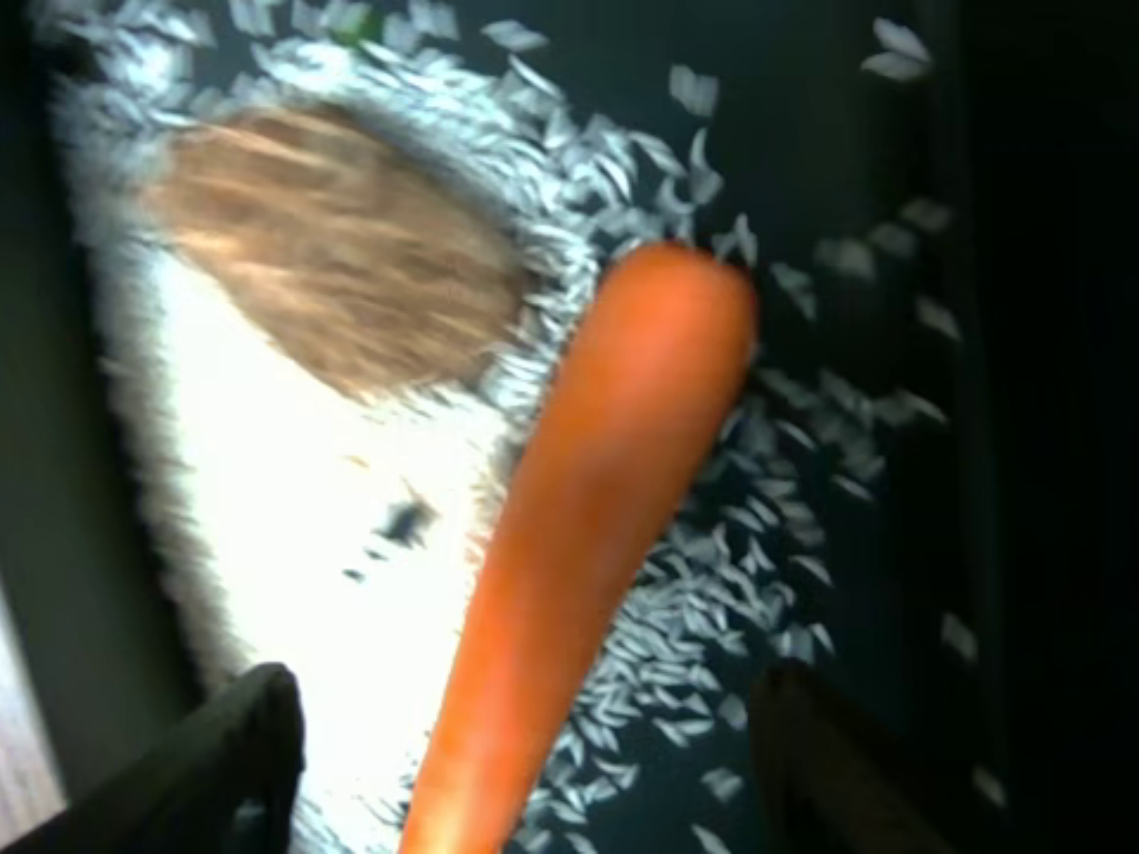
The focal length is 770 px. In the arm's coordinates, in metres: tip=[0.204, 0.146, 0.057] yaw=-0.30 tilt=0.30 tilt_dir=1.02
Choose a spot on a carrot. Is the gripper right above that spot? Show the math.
Carrot: at (525, 686)
Spot straight below the gripper: (505, 587)
Error right in the picture ~ 0.004 m
Error up in the picture ~ -0.019 m
Picture right, in the arm's axes = (cos(yaw), sin(yaw)) = (cos(-0.30), sin(-0.30)) = (0.955, -0.296)
Picture up, in the arm's axes = (-sin(yaw), cos(yaw)) = (0.296, 0.955)
Move = error right * picture right + error up * picture up = 0.004 * (0.955, -0.296) + (-0.019) * (0.296, 0.955) = (-0.002, -0.019) m
New position = tip + move = (0.204, 0.146) + (-0.002, -0.019) = (0.202, 0.127) m
Length of the move = sqrt((-0.002)**2 + (-0.019)**2) = 0.019 m
Lined up (within 0.02 m)? 0.019 < 0.02, so yes
